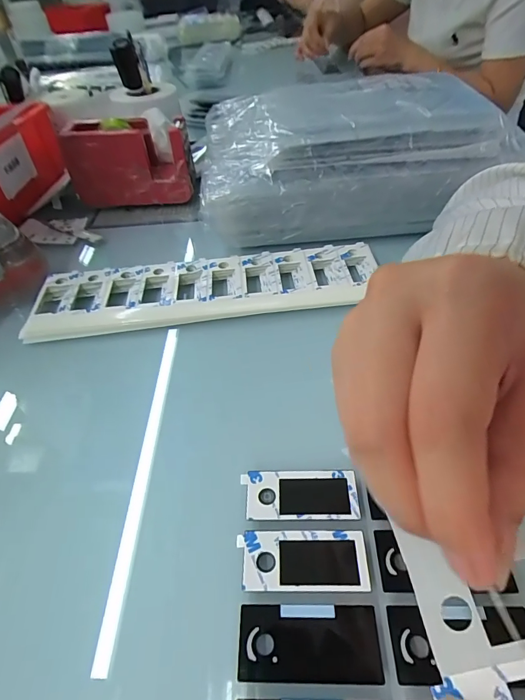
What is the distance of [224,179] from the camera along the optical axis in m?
0.35

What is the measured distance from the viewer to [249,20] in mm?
1442

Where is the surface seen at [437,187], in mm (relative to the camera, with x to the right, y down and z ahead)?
(151, -141, 350)

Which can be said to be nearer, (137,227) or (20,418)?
(137,227)

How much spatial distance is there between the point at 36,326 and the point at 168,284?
10.9 cm

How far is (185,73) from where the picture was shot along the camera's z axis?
838 mm

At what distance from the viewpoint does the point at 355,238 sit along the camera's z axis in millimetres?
383

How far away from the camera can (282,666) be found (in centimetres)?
16.8

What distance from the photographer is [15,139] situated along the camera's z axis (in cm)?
44.7

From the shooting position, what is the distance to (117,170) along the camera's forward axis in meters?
0.44

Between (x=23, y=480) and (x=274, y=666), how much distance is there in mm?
1133

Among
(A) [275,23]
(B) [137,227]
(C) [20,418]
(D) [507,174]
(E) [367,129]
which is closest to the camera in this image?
(D) [507,174]

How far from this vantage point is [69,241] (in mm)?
419

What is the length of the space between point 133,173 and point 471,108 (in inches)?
13.04

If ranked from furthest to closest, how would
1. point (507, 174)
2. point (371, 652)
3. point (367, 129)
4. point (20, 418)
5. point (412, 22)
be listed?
1. point (20, 418)
2. point (412, 22)
3. point (367, 129)
4. point (507, 174)
5. point (371, 652)

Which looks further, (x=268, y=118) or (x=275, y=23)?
(x=275, y=23)

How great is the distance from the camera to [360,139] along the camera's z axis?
33.4 cm

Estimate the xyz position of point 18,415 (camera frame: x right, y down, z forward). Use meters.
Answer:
(-0.634, 0.169, 1.048)

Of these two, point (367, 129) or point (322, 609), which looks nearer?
point (322, 609)

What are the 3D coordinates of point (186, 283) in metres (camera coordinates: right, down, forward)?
(-0.067, -0.059, 0.358)

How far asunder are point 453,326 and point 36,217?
480 mm

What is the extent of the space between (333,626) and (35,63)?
1346 mm
